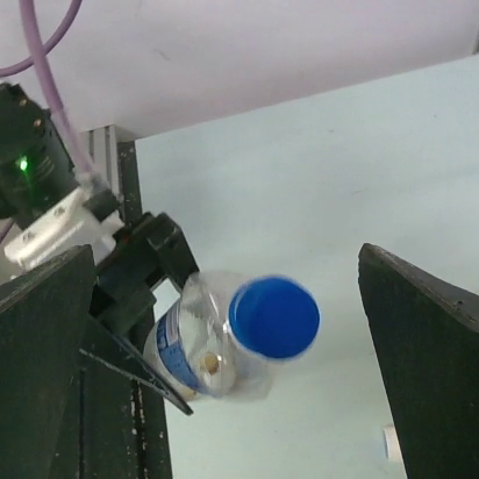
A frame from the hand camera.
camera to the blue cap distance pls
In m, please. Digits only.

0.170

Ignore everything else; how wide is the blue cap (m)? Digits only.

0.033

